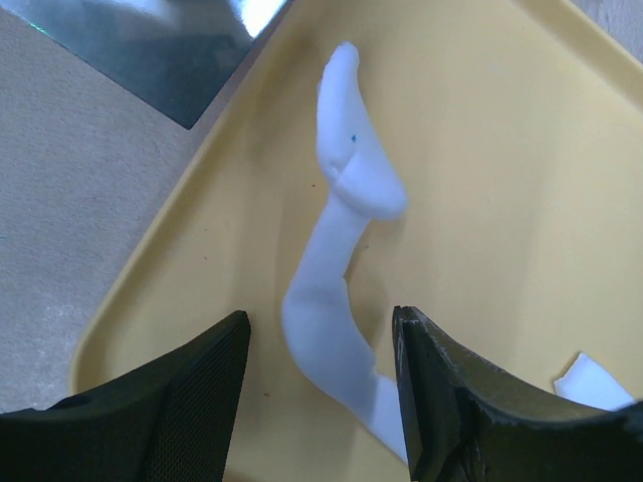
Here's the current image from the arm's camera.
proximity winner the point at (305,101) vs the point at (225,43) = The point at (225,43).
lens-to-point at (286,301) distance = 15 cm.
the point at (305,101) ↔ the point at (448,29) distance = 6 cm.
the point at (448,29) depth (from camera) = 16 cm.
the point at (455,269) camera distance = 17 cm.
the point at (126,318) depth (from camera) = 15 cm.
